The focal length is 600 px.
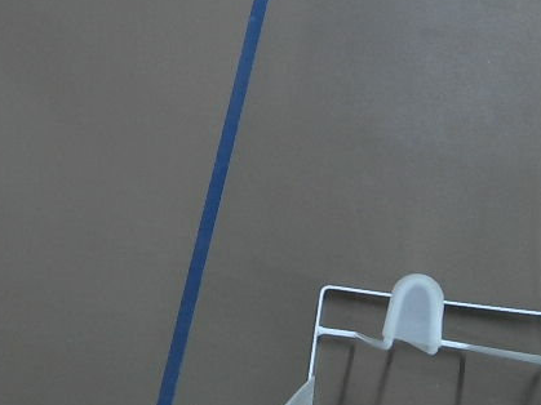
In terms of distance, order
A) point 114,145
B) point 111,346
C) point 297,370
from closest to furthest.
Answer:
point 297,370
point 111,346
point 114,145

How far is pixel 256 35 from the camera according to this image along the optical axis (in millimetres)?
411

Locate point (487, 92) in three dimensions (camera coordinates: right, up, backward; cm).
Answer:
(13.9, 7.1, -37.8)

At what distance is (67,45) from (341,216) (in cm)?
22.7

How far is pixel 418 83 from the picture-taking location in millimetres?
386

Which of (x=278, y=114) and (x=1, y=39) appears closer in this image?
(x=278, y=114)

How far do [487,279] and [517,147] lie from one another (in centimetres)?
8.6

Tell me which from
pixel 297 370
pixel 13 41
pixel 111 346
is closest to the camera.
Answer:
pixel 297 370

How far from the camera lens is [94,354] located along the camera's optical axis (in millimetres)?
389

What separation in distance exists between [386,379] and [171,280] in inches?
5.91

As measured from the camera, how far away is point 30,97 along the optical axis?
431 mm

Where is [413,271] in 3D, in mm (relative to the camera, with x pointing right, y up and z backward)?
(89, -43, -364)

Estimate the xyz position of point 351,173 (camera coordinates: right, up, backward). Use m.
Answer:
(0.052, 0.019, -0.383)

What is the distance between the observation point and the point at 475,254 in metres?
0.360

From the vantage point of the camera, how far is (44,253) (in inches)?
16.05

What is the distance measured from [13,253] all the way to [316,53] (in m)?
0.243

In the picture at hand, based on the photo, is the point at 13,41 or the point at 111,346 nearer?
the point at 111,346

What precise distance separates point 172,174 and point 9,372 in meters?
0.166

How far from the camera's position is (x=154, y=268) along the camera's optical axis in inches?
15.48

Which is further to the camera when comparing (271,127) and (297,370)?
(271,127)

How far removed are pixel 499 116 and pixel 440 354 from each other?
6.07 inches

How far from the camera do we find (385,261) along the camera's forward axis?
0.368 m

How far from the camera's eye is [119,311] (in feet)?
1.285
